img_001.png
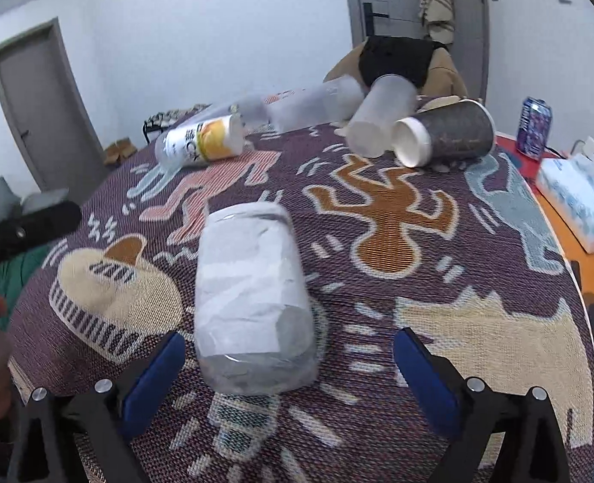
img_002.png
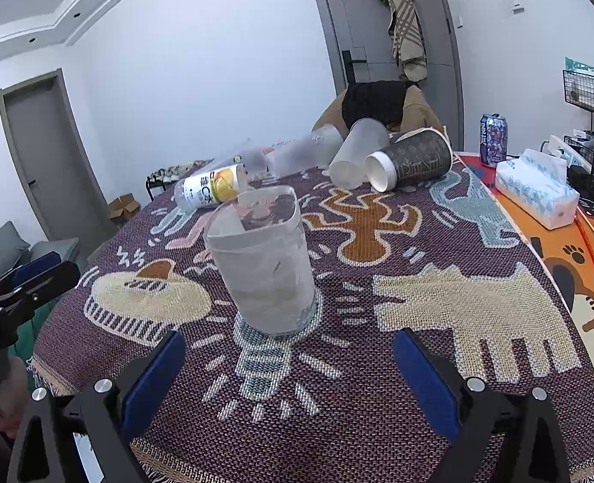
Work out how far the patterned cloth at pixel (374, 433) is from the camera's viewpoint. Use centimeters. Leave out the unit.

12.9

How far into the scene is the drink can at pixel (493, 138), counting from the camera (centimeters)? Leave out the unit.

40.3

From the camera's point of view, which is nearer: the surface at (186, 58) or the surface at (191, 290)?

surface at (191, 290)

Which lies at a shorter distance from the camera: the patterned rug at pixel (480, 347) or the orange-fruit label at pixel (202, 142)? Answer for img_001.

patterned rug

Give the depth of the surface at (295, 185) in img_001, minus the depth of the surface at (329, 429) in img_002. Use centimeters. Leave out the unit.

16.1

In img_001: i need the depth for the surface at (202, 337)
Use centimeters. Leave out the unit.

11.1

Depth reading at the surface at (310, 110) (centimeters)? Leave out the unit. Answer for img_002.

169.2

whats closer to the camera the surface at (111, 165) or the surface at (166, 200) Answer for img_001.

surface at (166, 200)

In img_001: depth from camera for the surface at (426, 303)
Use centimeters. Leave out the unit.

17.1

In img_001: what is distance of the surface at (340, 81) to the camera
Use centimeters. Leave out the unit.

39.0

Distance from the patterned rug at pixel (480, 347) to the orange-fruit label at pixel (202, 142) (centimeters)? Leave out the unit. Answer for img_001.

39.1

